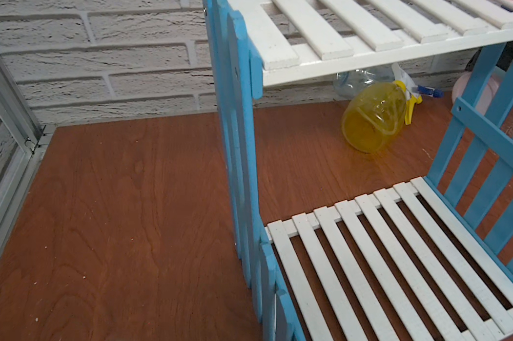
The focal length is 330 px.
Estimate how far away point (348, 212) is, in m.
0.439
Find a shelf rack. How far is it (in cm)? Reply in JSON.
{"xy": [267, 57], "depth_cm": 16.3}
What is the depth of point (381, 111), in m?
0.519
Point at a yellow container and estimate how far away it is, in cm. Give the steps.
Location: (375, 116)
Edge pixels: (348, 142), (402, 88)
Apparent size = √((402 − 348)² + (142 − 88)²) = 76 px
Physical size ≈ 12.1 cm
Distance = focal length × physical size ÷ apparent size = 330 × 12.1 ÷ 76 = 52.5 cm
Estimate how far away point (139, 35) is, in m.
0.528
